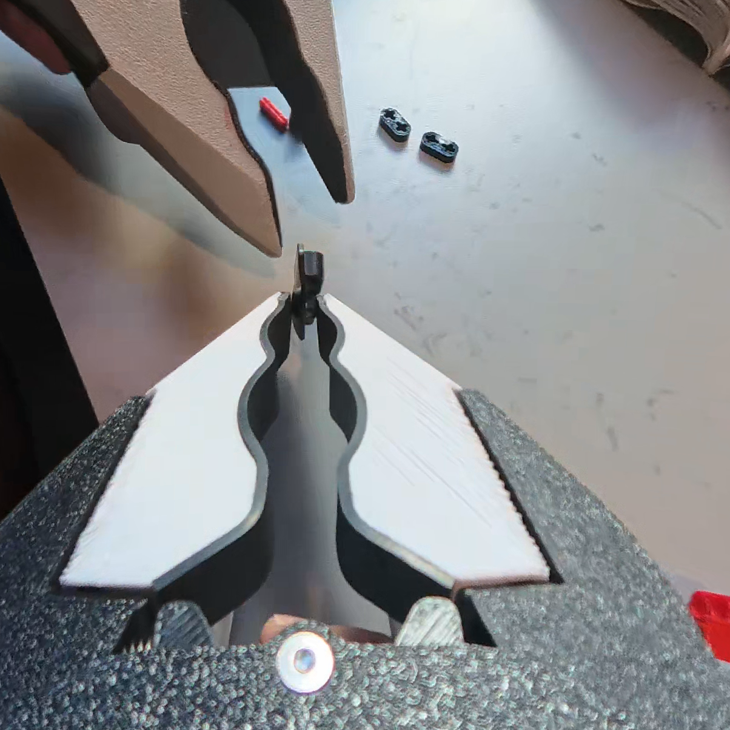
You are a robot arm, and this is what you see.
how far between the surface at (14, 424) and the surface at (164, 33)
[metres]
They're about 0.191 m apart.
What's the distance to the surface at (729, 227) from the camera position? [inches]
Estimated at 7.9 in.
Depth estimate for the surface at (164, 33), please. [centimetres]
About 10.2 cm.
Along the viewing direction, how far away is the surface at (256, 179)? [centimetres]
Close to 12.4 cm.
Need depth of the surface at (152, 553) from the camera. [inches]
2.5 in, roughly.
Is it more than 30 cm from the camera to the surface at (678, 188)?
No
